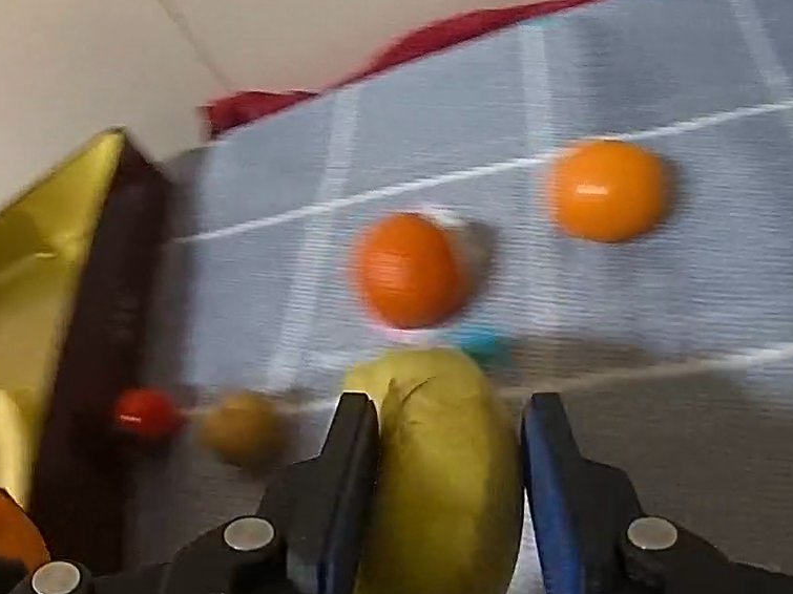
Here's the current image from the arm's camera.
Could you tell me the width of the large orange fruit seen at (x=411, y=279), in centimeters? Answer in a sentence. To grasp the large orange fruit seen at (x=411, y=279), the gripper must open about 4 cm.
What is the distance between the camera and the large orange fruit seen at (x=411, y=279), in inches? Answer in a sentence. Seen from the camera, the large orange fruit seen at (x=411, y=279) lies at a depth of 8 in.
